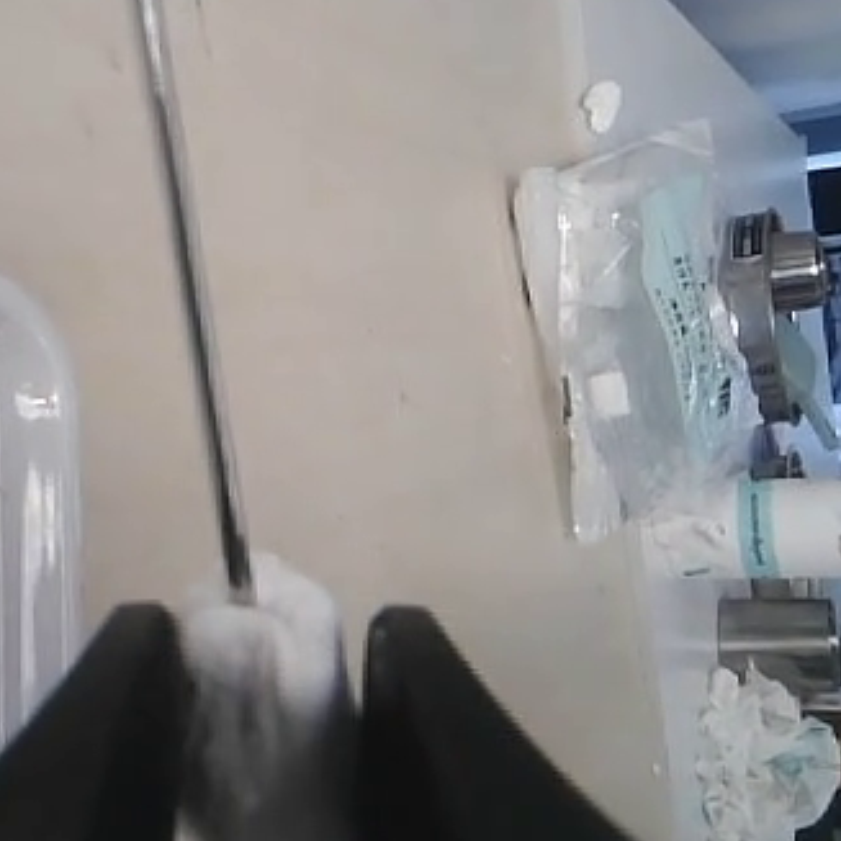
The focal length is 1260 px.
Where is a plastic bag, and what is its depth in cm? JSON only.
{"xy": [662, 407], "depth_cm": 72.9}
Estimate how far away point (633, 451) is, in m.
0.713
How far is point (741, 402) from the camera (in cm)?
83.2
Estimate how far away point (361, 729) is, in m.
0.115
